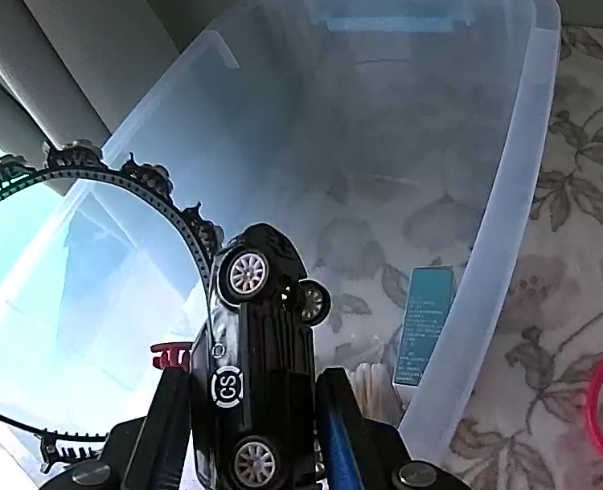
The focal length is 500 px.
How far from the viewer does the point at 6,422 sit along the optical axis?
168mm

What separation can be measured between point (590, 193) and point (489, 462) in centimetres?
20.1

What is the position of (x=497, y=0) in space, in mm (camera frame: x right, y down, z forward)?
(105, -125, 220)

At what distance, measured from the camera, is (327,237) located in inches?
14.75

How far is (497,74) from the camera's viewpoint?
26.3 cm

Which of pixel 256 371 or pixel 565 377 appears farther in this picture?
pixel 565 377

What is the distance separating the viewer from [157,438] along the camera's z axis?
0.085m

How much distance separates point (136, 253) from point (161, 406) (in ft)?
0.658

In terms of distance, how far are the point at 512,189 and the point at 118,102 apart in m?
0.253

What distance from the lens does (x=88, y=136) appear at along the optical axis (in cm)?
30.8

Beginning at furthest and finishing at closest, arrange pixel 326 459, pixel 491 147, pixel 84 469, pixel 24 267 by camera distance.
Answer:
pixel 491 147 > pixel 24 267 > pixel 326 459 > pixel 84 469

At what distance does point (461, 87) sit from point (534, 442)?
8.46 inches

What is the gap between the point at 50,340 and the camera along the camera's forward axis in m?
0.238

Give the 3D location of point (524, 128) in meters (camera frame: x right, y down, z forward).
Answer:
(0.081, -0.041, 0.161)

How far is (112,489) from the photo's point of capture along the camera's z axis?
0.231 feet

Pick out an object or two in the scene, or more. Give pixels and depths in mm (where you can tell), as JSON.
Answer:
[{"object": "clear plastic bin", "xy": [521, 135]}, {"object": "black toy car", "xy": [260, 376], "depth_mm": 104}, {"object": "headband", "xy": [151, 183]}]

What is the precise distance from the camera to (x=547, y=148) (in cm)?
34.9

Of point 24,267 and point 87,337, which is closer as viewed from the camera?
point 24,267
